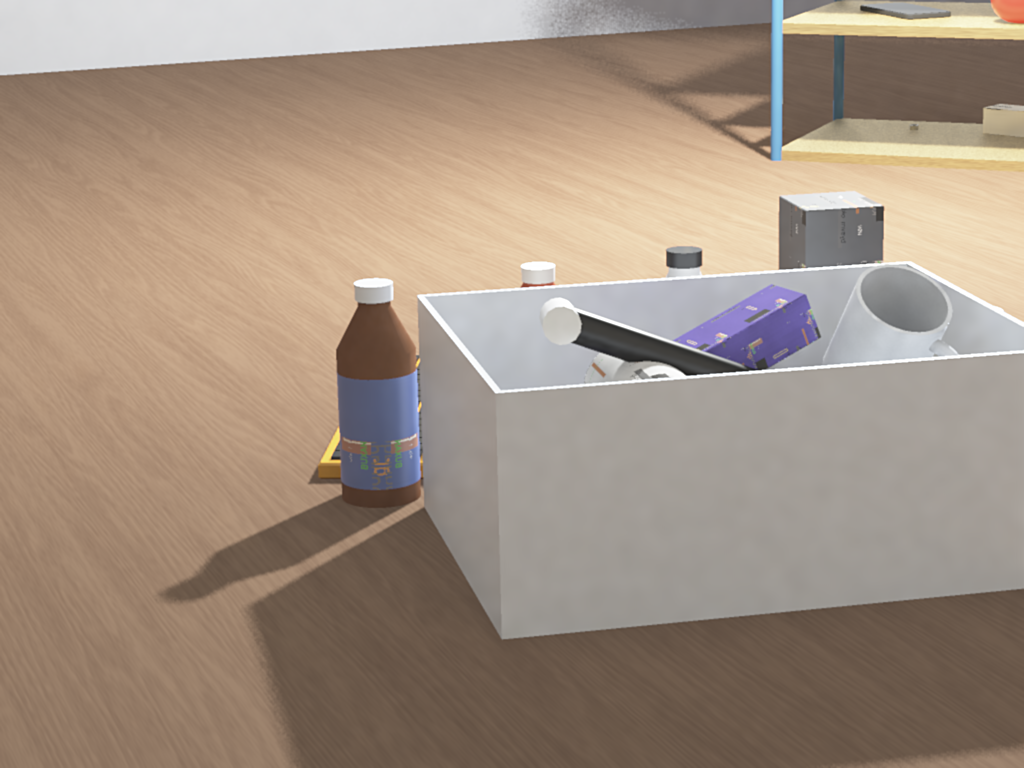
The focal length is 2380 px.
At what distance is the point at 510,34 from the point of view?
489.6cm

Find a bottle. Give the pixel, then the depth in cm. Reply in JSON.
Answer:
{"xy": [377, 403], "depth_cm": 184.8}

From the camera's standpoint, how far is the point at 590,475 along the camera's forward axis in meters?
1.571

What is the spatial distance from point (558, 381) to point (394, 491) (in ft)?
0.508

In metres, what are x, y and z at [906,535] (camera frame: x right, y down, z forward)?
(0.270, 0.104, 1.630)

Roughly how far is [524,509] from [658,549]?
0.098 metres

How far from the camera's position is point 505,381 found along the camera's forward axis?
1.855 metres

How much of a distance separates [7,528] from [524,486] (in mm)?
488

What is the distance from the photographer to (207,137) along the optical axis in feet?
12.235

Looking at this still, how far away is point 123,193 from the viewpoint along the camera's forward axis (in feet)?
10.701

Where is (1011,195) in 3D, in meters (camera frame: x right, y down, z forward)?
(0.649, -0.245, 3.097)

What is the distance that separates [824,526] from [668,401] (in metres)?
0.146

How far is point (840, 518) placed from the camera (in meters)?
1.617

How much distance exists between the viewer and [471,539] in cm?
167.3

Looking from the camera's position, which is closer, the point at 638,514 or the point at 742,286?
the point at 638,514

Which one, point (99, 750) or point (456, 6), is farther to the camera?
point (456, 6)

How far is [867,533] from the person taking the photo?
1.624 meters
